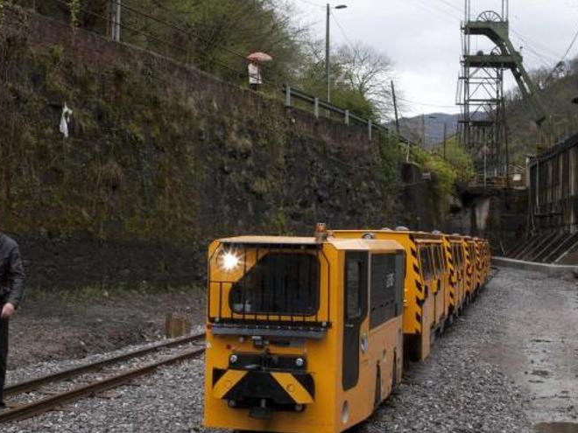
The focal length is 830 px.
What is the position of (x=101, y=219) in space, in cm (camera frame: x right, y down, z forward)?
(-448, 6, 1959)

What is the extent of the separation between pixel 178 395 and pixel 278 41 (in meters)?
29.4

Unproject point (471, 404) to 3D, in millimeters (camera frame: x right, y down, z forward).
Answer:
(2237, 2308, 10209)

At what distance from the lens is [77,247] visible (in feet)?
60.9

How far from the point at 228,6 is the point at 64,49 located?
13.0 meters

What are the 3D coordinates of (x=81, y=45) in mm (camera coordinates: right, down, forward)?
(-4945, -4061, 19509)

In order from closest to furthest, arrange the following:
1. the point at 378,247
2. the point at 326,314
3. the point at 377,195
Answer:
the point at 326,314
the point at 378,247
the point at 377,195

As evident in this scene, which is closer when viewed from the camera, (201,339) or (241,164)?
(201,339)

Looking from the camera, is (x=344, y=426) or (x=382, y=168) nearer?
(x=344, y=426)

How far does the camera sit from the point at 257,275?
7.55m

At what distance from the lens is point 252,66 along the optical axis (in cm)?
3038

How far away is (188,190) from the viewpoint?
23810mm

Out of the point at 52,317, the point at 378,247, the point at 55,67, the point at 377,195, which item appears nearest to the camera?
the point at 378,247

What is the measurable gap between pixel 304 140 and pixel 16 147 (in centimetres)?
1801

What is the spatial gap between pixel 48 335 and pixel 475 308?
14.8 m

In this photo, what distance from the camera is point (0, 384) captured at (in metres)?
8.38

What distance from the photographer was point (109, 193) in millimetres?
19934

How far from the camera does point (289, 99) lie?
3224cm

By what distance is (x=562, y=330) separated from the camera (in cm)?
1960

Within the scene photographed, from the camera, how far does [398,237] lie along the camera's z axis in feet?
41.5

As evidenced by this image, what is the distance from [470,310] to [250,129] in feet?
32.0

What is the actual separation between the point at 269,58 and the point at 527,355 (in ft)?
58.7

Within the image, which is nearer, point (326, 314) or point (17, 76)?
point (326, 314)
